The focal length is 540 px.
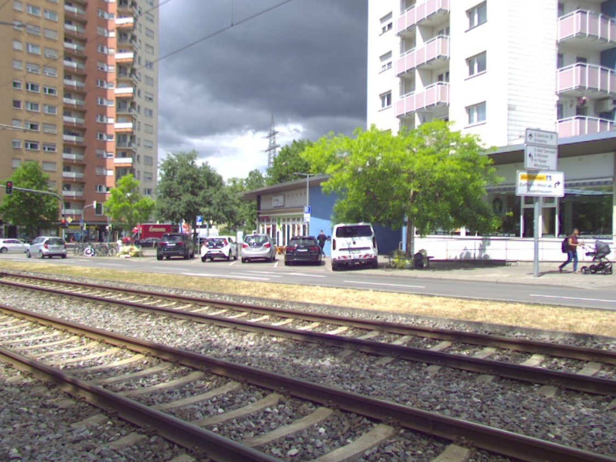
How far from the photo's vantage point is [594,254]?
1867cm

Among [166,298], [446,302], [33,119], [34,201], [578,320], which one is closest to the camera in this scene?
[578,320]

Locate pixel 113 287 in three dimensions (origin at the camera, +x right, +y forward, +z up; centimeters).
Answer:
(-551, 1528, -156)

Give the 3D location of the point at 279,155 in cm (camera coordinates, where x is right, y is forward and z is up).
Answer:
(-381, 7215, 983)

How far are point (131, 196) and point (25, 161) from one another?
48103 millimetres

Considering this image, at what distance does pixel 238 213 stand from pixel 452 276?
33198mm

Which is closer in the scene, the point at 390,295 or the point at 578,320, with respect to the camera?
the point at 578,320

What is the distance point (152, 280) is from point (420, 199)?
37.9 feet

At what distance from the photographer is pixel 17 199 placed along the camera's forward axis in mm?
66098

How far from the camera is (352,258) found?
22624 millimetres

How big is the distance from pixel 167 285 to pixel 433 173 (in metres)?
10.8

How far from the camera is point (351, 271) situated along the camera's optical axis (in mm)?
21771

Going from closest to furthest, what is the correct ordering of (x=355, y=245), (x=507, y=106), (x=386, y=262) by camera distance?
1. (x=355, y=245)
2. (x=386, y=262)
3. (x=507, y=106)

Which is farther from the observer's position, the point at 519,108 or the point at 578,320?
the point at 519,108

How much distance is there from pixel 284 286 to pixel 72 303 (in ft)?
17.3

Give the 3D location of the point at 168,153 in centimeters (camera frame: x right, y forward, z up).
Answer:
(-1289, 4978, 699)

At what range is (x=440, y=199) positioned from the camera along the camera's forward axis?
21407mm

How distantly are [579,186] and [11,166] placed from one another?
7531cm

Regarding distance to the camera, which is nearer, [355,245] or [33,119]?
[355,245]

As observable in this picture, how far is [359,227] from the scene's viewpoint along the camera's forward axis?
76.1 feet

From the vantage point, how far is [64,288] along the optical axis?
16.1 metres

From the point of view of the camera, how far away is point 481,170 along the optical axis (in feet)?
71.6

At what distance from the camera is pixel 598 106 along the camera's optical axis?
31500 millimetres
